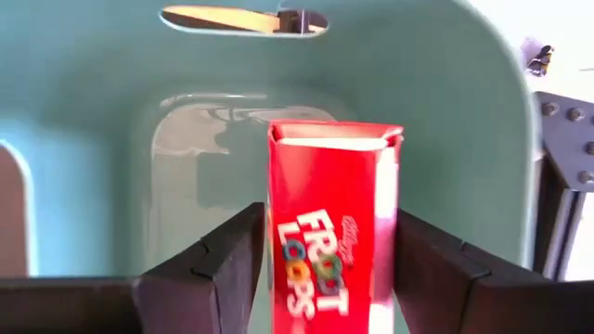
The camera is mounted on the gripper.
the spot at pixel (273, 107) depth from viewpoint = 19.9 cm.
the red box seen at (329, 223) camera distance = 7.9 cm.
the spot at pixel (288, 222) depth value = 8.0 cm.
distance from the spot at pixel (510, 24) to the red box seen at (329, 223) = 22.5 cm.
distance camera to the spot at pixel (510, 24) = 21.0 cm.
true distance the spot at pixel (23, 269) to the spot at pixel (304, 166) = 22.6 cm.
